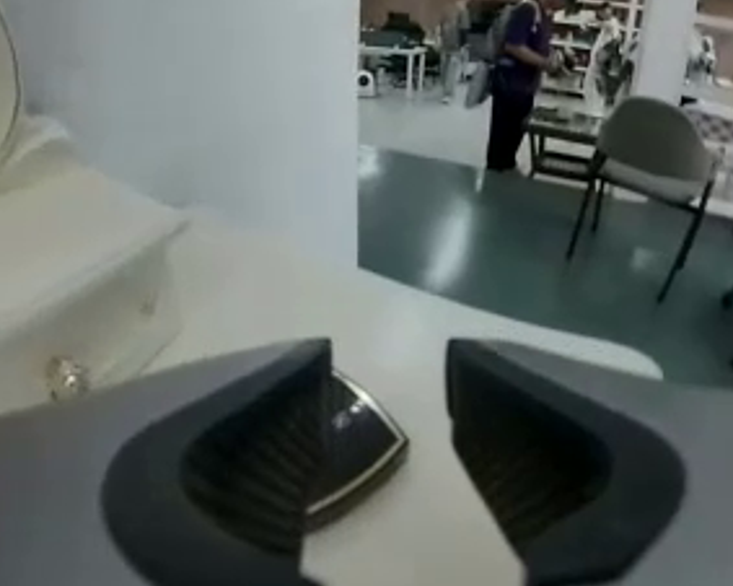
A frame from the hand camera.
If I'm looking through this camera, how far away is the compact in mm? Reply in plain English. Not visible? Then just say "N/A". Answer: Somewhere near 208mm.
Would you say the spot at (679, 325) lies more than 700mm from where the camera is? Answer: Yes
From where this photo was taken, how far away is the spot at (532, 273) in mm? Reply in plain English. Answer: 1709mm, roughly.
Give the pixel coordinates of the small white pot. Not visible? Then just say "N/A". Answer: N/A
